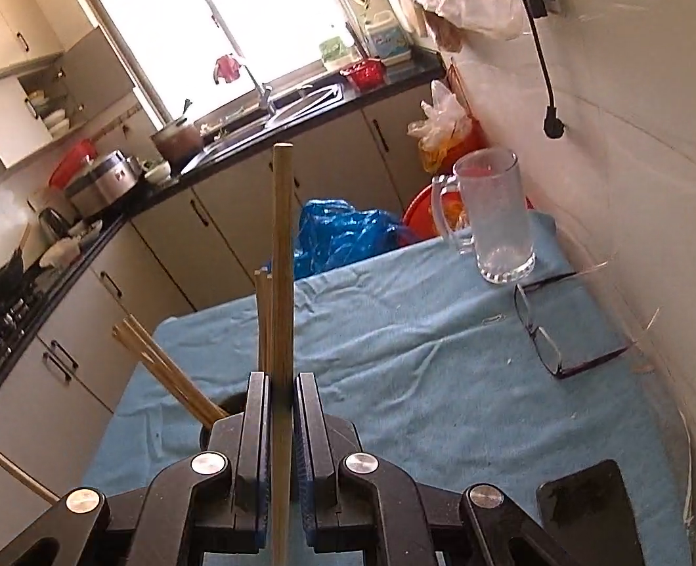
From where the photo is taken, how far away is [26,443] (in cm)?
79.8

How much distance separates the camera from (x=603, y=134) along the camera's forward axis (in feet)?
1.464

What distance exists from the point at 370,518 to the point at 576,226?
2.486ft

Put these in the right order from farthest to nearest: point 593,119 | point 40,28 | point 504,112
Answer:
point 40,28 → point 504,112 → point 593,119

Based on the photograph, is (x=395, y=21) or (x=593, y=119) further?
(x=395, y=21)

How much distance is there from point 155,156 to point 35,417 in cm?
148.2

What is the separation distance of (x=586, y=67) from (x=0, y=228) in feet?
6.885

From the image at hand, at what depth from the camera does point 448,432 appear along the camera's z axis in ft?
1.196

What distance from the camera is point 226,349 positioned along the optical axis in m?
0.593

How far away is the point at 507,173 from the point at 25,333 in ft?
4.129

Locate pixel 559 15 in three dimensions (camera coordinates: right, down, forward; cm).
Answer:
(30.1, -34.3, 39.4)

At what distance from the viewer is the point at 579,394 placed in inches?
13.09

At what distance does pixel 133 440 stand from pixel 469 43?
3.512 feet

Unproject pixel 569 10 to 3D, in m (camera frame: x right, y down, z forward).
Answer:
(0.299, -0.331, 0.365)

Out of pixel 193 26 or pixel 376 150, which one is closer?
pixel 376 150

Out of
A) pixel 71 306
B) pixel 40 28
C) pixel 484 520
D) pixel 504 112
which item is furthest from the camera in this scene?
pixel 40 28

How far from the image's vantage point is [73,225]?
164.0cm

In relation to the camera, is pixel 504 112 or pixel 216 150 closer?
pixel 504 112

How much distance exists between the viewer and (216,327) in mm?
650

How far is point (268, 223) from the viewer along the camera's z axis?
1.586m

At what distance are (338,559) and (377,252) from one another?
0.614 m

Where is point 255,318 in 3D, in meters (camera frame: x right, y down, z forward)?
(-0.146, 0.057, 0.629)

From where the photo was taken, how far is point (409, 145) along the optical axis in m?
1.398
